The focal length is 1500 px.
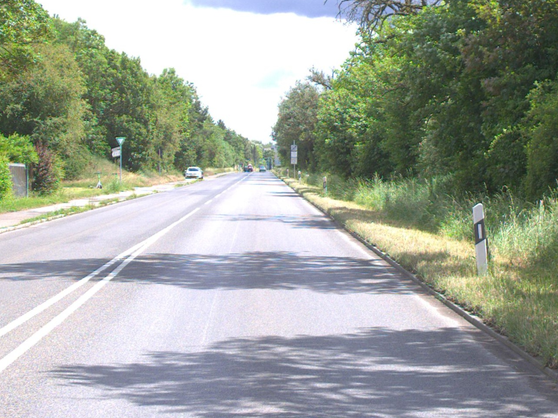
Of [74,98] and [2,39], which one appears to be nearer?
[2,39]

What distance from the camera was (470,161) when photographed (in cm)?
4516

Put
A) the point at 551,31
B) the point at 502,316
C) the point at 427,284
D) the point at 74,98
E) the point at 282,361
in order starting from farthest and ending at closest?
the point at 74,98 → the point at 551,31 → the point at 427,284 → the point at 502,316 → the point at 282,361

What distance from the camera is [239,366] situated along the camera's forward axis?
11663 mm

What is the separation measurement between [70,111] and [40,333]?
5897 cm

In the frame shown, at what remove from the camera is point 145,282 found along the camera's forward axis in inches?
786

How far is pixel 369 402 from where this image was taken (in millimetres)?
10019

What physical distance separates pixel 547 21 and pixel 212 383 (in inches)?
974

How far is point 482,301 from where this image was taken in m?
15.5

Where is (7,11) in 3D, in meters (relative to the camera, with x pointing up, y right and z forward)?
(5.64, -7.78, 42.85)

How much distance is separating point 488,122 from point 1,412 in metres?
32.0

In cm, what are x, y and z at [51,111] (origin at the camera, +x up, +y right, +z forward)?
(461, -1083, 7112)

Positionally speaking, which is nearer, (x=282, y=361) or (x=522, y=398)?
(x=522, y=398)

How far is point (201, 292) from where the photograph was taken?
18621 millimetres

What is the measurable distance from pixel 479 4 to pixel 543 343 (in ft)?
90.8

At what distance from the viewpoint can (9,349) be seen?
12732mm

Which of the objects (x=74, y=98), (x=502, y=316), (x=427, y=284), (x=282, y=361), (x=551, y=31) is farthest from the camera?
(x=74, y=98)

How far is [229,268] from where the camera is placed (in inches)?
897

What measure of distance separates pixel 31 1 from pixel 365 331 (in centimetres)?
3262

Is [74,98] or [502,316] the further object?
[74,98]

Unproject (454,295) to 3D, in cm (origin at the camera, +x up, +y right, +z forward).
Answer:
(-100, 204, 1747)

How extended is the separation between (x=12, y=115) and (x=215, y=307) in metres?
54.7

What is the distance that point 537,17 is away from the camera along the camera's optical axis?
3475 cm
